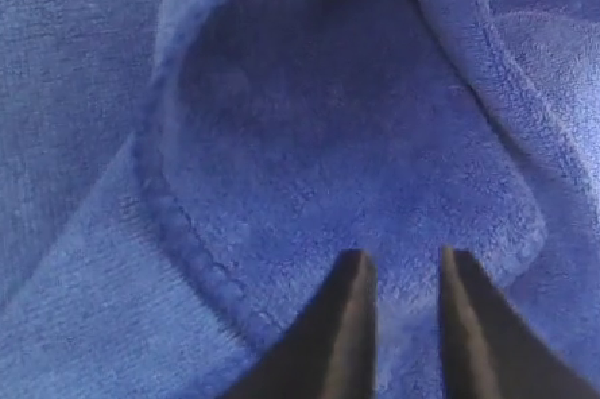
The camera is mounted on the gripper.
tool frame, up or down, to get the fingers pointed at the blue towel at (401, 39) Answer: Up.
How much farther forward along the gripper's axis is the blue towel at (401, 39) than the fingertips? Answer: About 8.3 centimeters.
